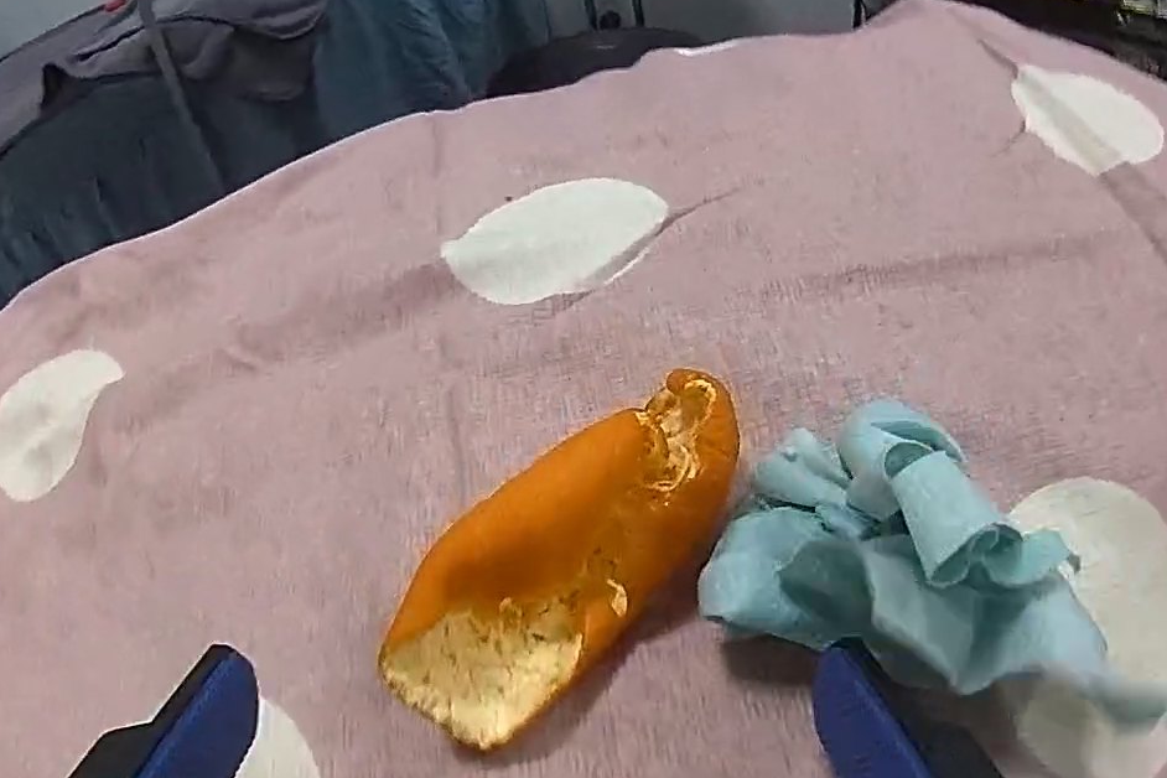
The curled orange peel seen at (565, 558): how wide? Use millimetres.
around 36 millimetres

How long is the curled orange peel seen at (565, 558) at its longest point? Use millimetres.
around 83 millimetres

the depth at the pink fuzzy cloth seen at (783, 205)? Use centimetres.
around 20.7 centimetres

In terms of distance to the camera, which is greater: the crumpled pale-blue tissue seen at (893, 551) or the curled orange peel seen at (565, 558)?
the curled orange peel

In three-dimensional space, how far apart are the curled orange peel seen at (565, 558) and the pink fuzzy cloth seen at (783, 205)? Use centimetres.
around 13.4 centimetres

